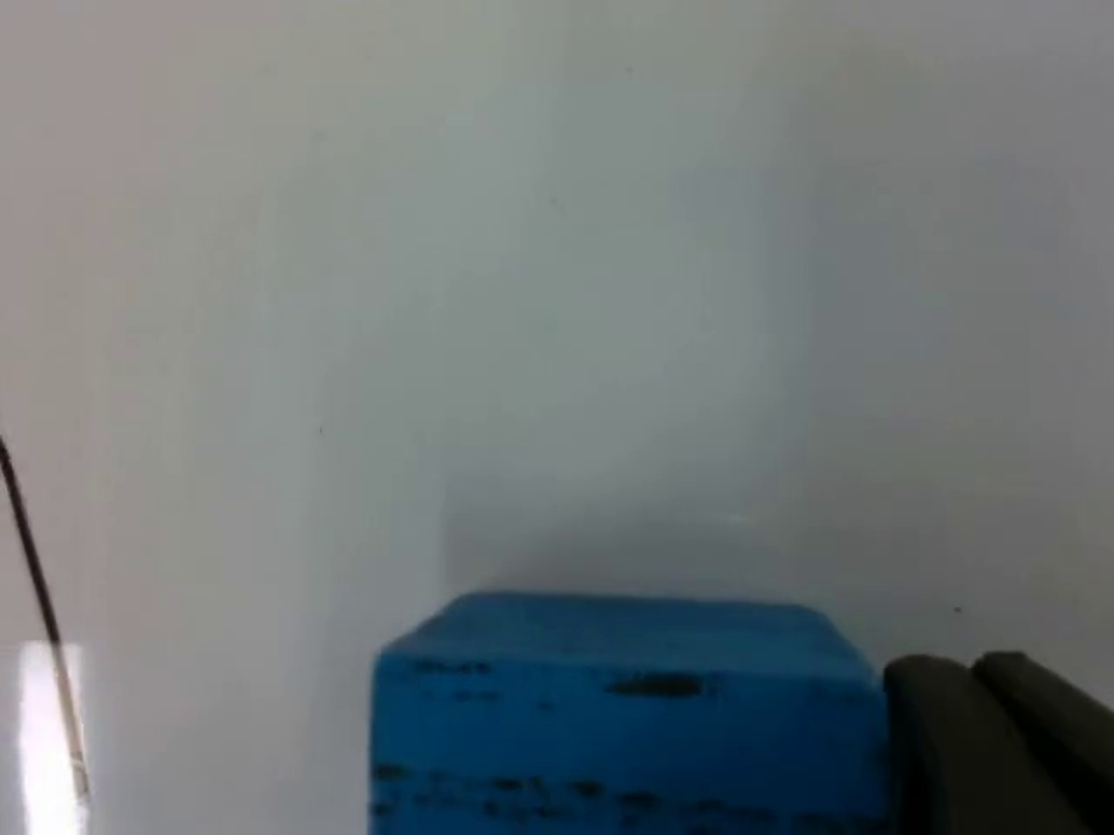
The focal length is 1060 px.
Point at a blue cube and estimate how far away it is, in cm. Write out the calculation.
Pixel: (531, 712)
Edge pixels: (373, 714), (886, 714)
Span in the image = 886 - 373 = 513 px
Physical span ~ 4.9 cm
Distance from the camera = focal length * physical span / span in the image = 1060 * 4.9 / 513 = 10.1 cm
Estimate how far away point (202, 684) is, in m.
0.16
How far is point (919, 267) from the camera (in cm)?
14.6
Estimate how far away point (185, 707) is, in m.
0.16
